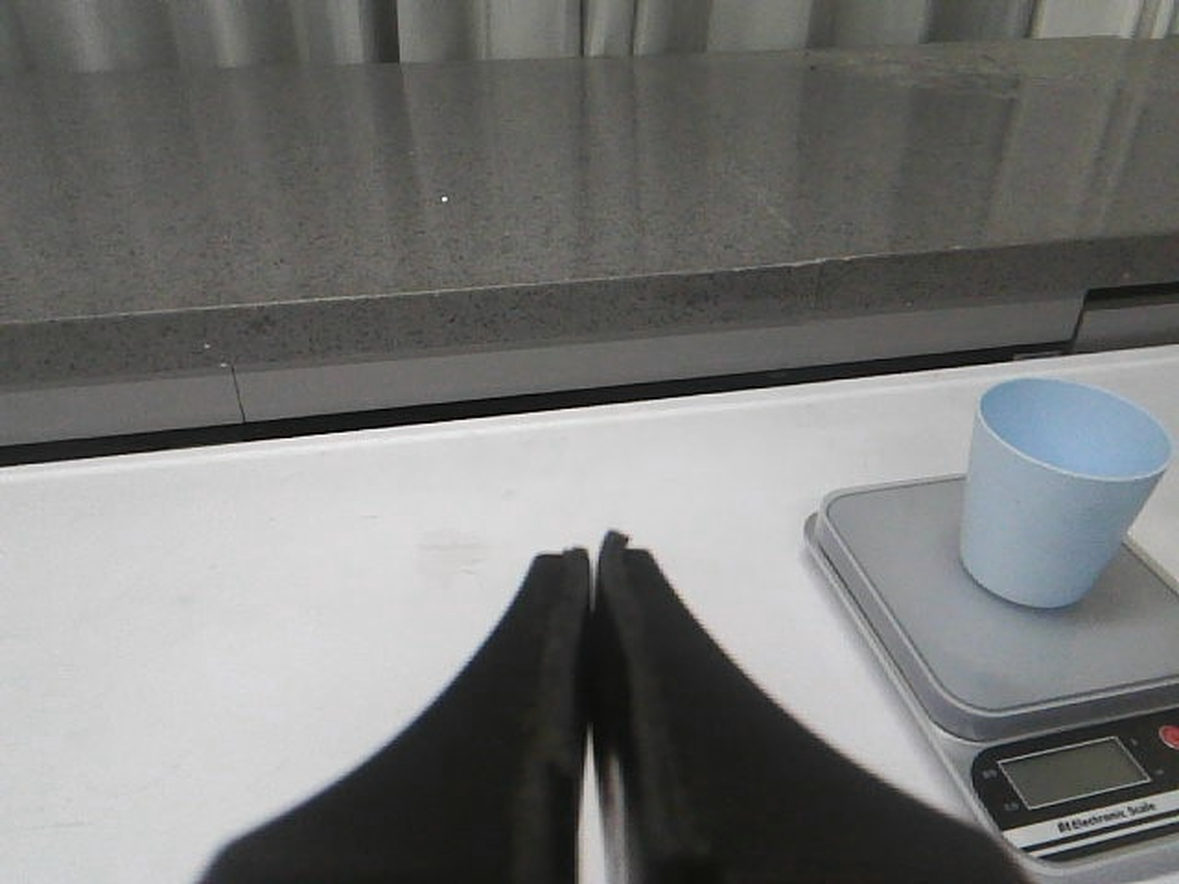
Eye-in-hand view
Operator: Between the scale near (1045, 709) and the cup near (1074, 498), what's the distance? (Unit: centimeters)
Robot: That's roughly 8.6 centimeters.
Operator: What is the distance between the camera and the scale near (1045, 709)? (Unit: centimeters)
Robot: Close to 36.4 centimeters.
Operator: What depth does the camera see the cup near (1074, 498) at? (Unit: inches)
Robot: The camera is 14.1 inches from the cup near (1074, 498).
